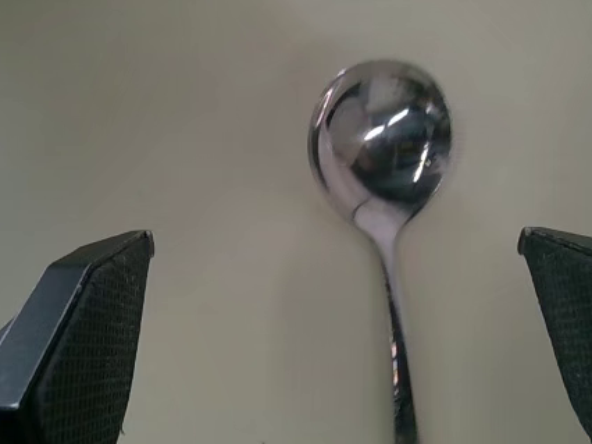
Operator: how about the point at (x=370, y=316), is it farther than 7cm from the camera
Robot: yes
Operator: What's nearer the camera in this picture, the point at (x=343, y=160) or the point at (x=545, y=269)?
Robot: the point at (x=545, y=269)
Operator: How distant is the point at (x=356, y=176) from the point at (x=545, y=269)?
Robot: around 6.1cm
